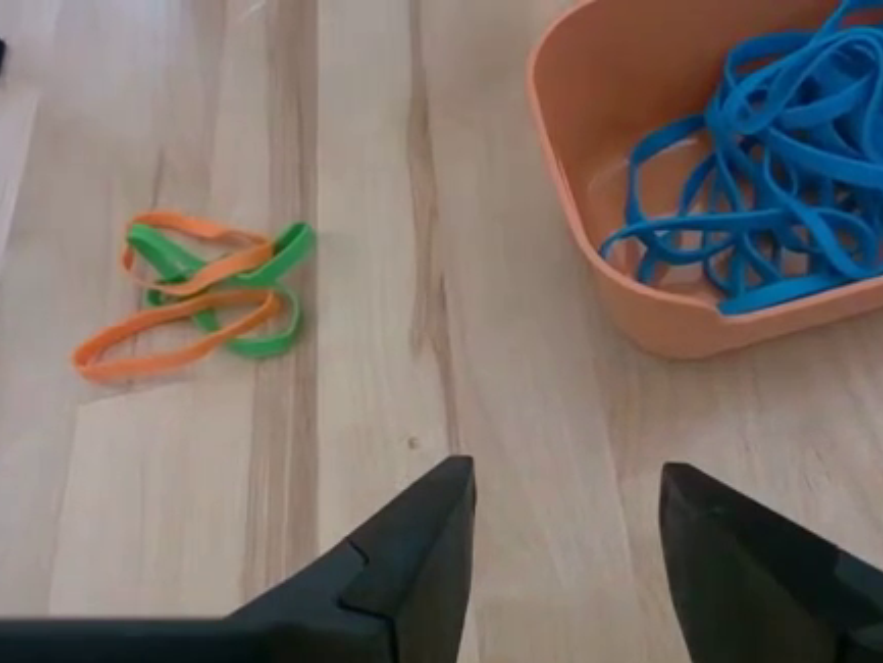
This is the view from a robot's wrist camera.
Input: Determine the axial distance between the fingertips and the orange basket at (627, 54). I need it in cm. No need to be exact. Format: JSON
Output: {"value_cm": 13}
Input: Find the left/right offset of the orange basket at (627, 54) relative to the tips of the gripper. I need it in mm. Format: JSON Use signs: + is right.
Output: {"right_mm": 25}
